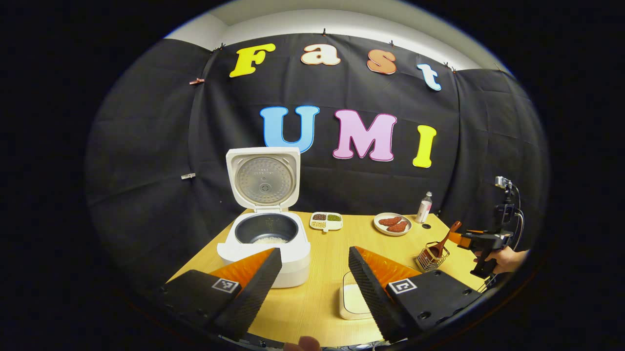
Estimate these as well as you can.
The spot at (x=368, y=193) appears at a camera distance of 34 inches.
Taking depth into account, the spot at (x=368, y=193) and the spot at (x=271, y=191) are 23 inches apart.
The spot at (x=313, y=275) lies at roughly 16 inches from the camera.
